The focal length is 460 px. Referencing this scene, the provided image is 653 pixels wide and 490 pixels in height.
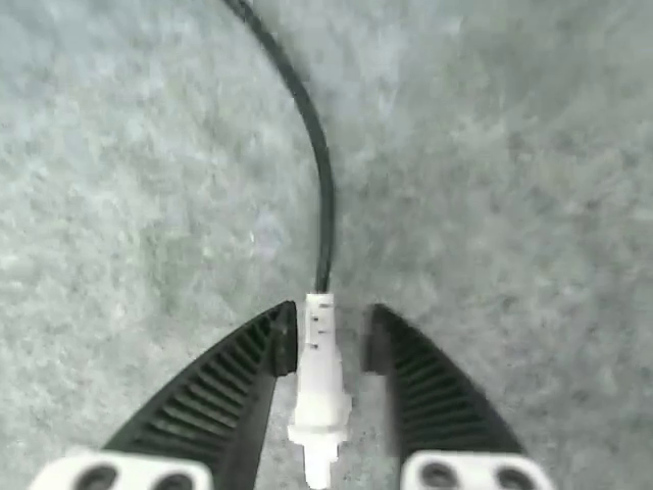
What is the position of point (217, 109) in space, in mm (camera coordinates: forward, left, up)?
(129, 33, 38)

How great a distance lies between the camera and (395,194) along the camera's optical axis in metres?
0.13

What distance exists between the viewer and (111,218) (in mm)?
134

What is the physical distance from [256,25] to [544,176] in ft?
0.29

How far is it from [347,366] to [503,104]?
8.8 centimetres

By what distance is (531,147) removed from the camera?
0.421 feet

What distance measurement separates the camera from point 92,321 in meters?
0.14

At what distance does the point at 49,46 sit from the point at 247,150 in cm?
6.1

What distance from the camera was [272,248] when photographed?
135 mm

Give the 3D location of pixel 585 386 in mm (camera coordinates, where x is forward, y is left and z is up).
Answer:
(141, -76, -43)

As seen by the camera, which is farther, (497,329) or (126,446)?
(497,329)

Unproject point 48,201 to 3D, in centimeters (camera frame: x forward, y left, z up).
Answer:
(13.3, 8.3, 1.3)

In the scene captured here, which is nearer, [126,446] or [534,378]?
[126,446]

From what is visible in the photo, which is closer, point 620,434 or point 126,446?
point 126,446

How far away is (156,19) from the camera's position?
0.411ft

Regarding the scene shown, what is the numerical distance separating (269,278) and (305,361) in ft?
0.09

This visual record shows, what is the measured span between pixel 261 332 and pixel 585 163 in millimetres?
99

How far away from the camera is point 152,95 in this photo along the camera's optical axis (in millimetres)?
128

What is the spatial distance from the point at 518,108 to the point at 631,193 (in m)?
0.04

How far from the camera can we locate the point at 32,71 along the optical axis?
12.8cm

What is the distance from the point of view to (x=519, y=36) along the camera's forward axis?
124 millimetres
